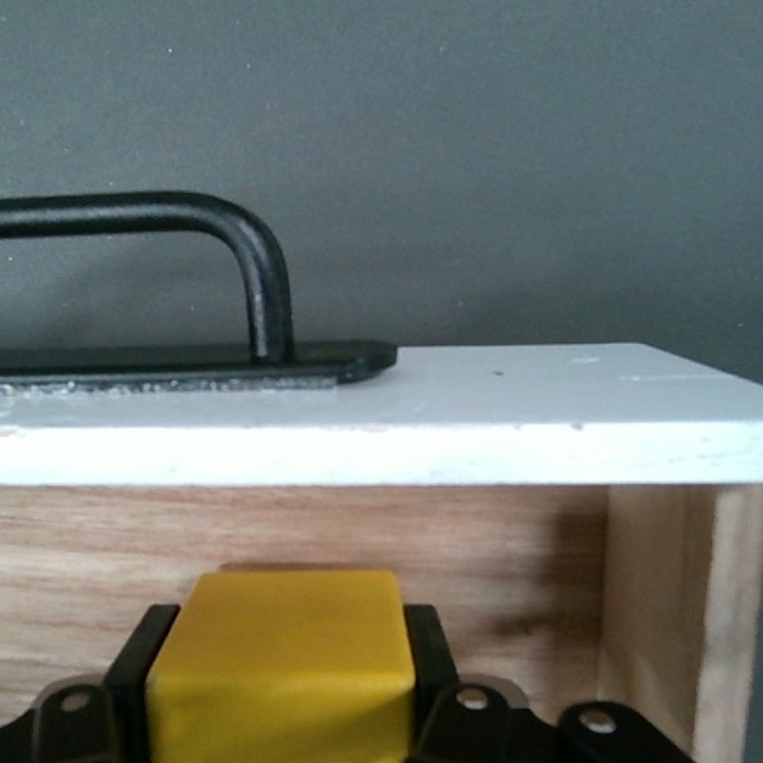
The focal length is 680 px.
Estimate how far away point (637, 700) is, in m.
0.143
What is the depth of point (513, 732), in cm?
11.0
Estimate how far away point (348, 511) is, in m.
0.164
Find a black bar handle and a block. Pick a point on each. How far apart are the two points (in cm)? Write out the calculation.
Black bar handle: pixel (139, 213), depth ≈ 12.2 cm
Block: pixel (279, 683), depth ≈ 11.7 cm
Gap in the image plane ≈ 8.7 cm
Depth gap = 12.2 - 11.7 = 0.5 cm
Distance = √(gap in the image plane² + depth gap²) = √(8.7² + 0.5²) = 8.7 cm
